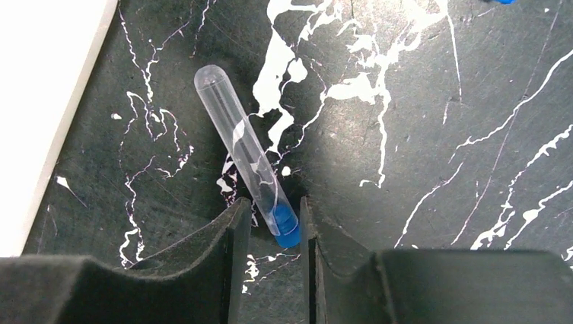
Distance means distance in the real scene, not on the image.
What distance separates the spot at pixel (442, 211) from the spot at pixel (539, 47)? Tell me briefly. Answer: About 7.8 cm apart.
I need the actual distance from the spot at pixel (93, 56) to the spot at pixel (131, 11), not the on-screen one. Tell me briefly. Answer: It's about 2.0 cm.
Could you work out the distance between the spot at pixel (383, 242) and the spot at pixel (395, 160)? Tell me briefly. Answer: approx 4.7 cm
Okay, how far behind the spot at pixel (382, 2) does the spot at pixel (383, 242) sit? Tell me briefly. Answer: Around 5.1 cm deeper.
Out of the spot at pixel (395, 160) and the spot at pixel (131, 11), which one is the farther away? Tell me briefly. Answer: The spot at pixel (395, 160) is more distant.
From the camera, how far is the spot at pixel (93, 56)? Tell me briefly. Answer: About 11.4 cm.
